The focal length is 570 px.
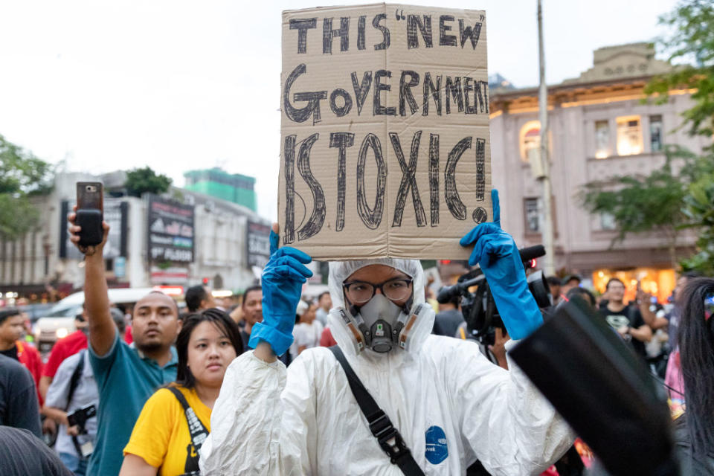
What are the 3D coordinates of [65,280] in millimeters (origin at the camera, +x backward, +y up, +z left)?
(-35906, -2653, 18386)

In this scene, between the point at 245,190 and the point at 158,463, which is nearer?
the point at 158,463

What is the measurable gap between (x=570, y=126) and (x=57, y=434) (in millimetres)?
27237

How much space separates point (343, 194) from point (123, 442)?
6.90ft

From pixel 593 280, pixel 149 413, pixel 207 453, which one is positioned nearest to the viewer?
pixel 207 453

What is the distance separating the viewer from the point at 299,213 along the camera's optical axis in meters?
2.17

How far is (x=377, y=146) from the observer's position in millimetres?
2150

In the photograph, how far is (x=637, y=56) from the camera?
90.4 ft

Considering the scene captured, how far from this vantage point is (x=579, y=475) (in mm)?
3047

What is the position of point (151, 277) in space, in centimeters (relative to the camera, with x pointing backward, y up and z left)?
(-3697, -259, 1337)

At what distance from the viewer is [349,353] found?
7.78ft

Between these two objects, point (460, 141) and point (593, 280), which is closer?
point (460, 141)

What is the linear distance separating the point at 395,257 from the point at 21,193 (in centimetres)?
4083

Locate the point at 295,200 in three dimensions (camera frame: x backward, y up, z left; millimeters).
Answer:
(-2180, 144, 235)

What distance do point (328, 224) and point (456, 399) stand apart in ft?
2.95

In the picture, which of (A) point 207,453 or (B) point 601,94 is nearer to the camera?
(A) point 207,453

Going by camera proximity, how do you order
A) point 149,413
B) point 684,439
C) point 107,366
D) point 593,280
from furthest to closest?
point 593,280
point 107,366
point 149,413
point 684,439

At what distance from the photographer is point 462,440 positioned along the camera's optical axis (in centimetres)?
235

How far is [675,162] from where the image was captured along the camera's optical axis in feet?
85.6

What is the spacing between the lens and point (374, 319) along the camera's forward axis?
237cm

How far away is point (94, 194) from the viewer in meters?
2.95

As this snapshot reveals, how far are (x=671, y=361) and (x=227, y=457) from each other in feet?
10.1

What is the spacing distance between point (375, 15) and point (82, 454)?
3414 millimetres
